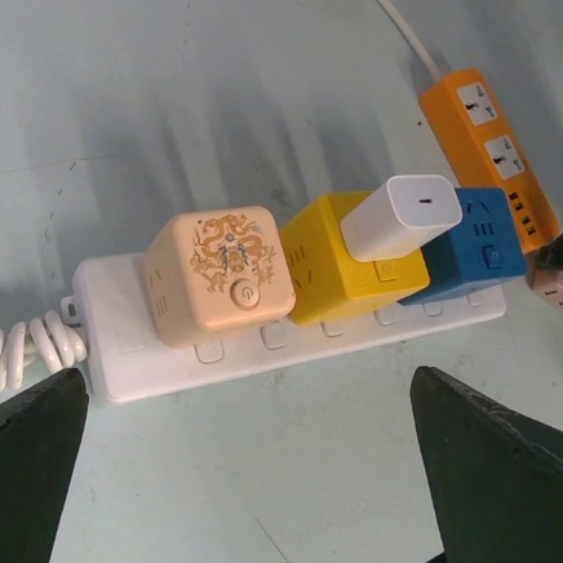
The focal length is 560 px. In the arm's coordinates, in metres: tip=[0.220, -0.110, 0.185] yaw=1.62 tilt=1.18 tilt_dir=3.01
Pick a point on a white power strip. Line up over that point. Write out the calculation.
White power strip: pixel (141, 368)
Where the gripper would land: (123, 419)
Error right in the image ≈ 0.003 m
Error up in the image ≈ 0.024 m
Image right, in the arm's axes = (cos(yaw), sin(yaw)) = (cos(1.62), sin(1.62)) = (-0.049, 0.999)
Image up, in the arm's axes = (-sin(yaw), cos(yaw)) = (-0.999, -0.049)
Move = error right × image right + error up × image up = 0.003 × (-0.049, 0.999) + 0.024 × (-0.999, -0.049) = (-0.024, 0.002) m
Goal = tip + move = (0.220, -0.110) + (-0.024, 0.002) = (0.196, -0.108) m
Distance to move = √((-0.024)² + 0.002²) = 0.024 m
Lined up before moving (within 0.02 m)? 0.024 ≥ 0.02, so no
